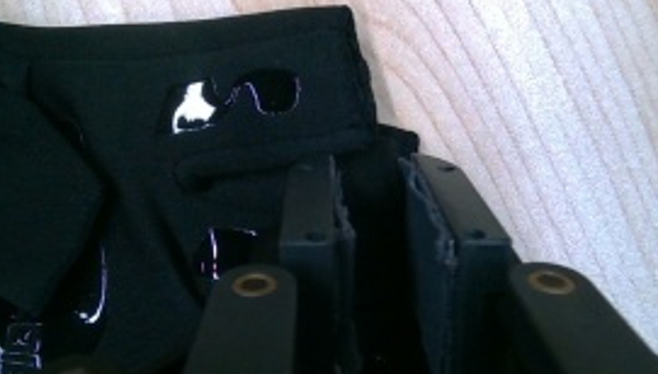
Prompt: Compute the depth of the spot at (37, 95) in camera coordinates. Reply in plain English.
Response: The spot at (37, 95) is at a depth of 3.9 inches.

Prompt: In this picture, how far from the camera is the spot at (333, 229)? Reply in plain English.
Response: In this image, the depth of the spot at (333, 229) is roughly 3.1 inches.

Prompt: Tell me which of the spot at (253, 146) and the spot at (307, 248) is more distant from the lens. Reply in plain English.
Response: As for the spot at (253, 146) and the spot at (307, 248), the farther away is the spot at (253, 146).

